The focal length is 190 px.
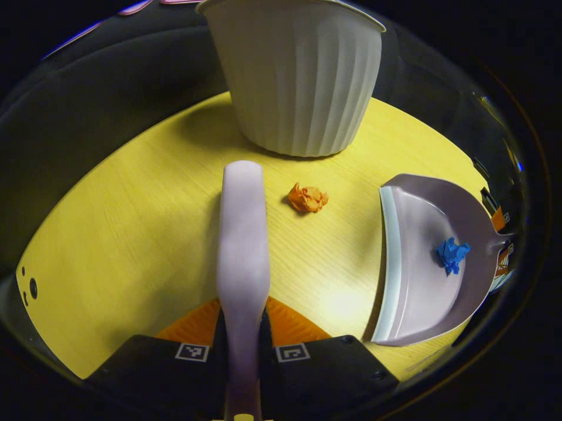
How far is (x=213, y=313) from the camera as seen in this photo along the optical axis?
0.335ft

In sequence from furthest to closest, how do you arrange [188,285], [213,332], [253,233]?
[188,285], [253,233], [213,332]

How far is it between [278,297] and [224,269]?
3.69 inches

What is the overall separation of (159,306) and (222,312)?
0.11 m

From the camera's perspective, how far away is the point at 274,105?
179mm

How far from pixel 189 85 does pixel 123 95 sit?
0.14 metres

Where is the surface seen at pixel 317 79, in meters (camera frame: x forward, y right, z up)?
(0.139, 0.044, 0.143)

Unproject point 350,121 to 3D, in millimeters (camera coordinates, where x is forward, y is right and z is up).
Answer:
(204, 96, 128)

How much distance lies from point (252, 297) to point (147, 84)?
36.8 cm

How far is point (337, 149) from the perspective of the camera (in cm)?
25.5

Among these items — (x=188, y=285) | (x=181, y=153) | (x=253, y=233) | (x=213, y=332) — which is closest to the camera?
(x=213, y=332)

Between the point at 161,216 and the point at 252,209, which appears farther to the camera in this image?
the point at 161,216

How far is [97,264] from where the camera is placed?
154 millimetres

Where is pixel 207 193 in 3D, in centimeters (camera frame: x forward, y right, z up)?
(22.5, -9.3, 2.5)

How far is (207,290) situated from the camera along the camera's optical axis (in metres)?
0.17

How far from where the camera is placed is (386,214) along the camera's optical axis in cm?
21.9

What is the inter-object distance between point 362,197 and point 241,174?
0.569ft

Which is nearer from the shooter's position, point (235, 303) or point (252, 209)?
point (235, 303)

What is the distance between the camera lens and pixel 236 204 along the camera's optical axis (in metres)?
0.13

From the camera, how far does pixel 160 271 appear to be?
16.9 centimetres

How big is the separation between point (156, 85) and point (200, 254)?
327mm

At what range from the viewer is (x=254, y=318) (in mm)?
94
